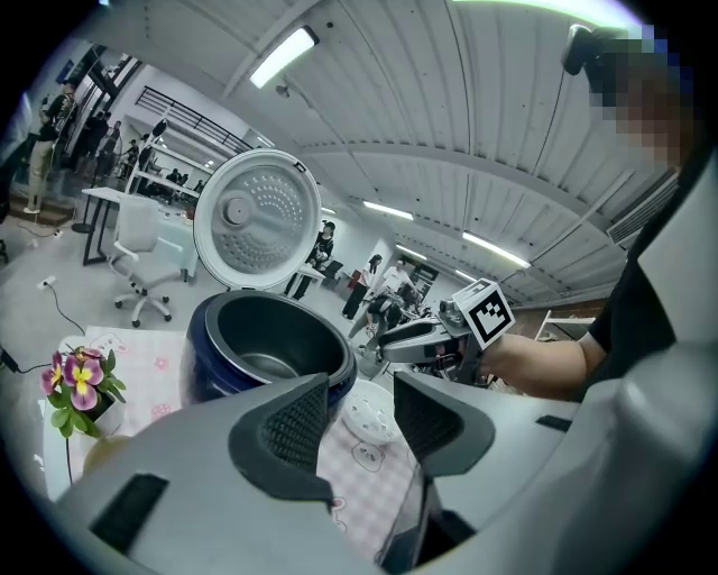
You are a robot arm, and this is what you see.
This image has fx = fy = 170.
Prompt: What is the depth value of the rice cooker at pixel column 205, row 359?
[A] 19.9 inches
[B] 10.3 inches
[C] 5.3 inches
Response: [C]

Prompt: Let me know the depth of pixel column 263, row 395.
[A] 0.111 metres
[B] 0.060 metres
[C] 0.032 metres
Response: [B]

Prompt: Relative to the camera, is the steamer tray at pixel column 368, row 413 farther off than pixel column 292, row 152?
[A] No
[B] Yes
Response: [A]

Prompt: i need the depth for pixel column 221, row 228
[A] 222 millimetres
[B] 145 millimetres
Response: [A]

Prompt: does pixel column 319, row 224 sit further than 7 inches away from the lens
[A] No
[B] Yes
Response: [B]

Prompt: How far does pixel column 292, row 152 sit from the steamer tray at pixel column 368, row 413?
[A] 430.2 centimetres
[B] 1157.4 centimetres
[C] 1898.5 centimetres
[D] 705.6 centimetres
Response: [A]

